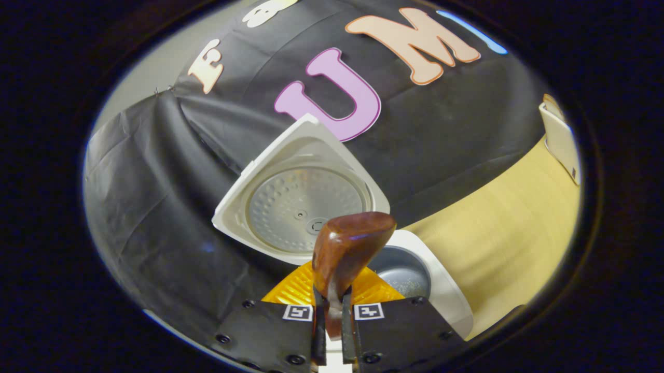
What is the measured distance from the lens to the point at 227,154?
553 mm

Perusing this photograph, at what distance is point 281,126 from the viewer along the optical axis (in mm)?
475

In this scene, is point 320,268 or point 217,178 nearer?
point 320,268

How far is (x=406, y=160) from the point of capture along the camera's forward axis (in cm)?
45.8

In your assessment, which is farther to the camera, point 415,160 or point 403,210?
point 403,210

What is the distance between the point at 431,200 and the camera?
517 mm

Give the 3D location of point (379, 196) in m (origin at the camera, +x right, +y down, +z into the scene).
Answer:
(0.056, 0.007, 0.191)

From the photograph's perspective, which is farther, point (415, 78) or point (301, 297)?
point (415, 78)

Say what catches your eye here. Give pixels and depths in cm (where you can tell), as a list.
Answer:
- lid (303, 194)
- spoon (345, 254): 6.6 cm
- pot (402, 272)

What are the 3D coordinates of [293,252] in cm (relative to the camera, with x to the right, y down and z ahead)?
(-5.8, 10.3, 22.9)

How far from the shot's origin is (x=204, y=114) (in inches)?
18.20

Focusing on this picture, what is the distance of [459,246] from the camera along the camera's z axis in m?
0.283

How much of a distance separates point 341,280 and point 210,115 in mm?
741

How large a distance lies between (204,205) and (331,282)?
56.7 cm

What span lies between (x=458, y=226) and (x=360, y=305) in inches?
15.69

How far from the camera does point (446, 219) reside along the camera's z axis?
1.204ft

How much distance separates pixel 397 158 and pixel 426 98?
22.3 centimetres

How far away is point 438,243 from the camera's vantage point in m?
0.336
